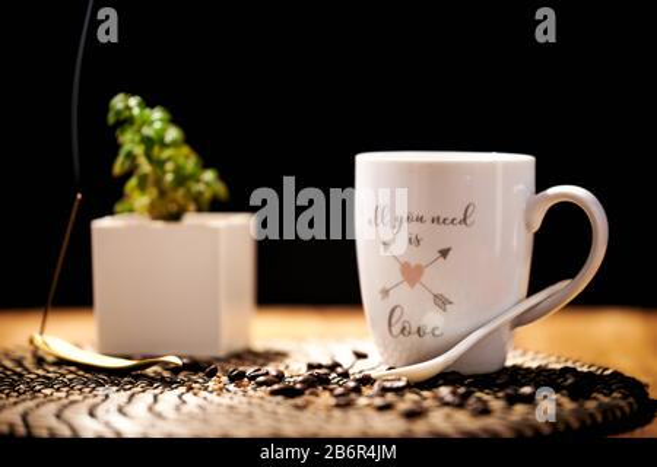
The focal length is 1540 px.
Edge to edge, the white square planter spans 7 centimeters.
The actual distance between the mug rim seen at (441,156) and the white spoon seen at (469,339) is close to 11 centimeters.
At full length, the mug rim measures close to 9 centimeters.
